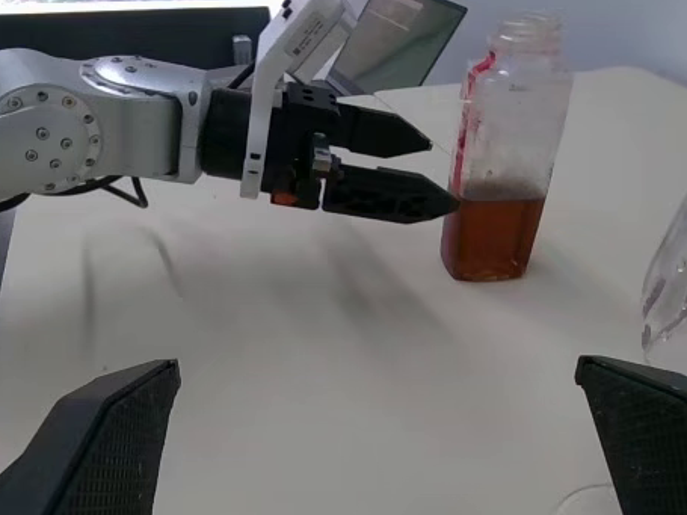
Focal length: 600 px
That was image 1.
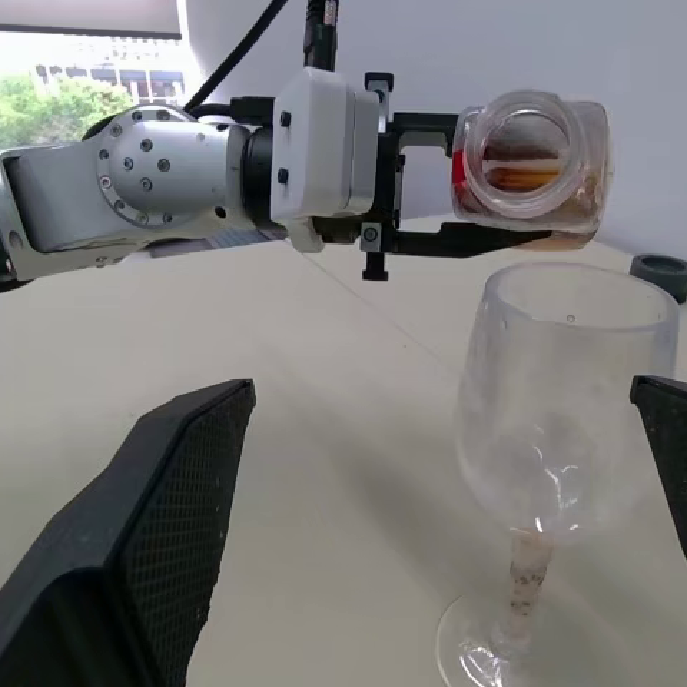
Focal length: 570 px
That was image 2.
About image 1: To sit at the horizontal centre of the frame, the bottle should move left.
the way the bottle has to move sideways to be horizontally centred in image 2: left.
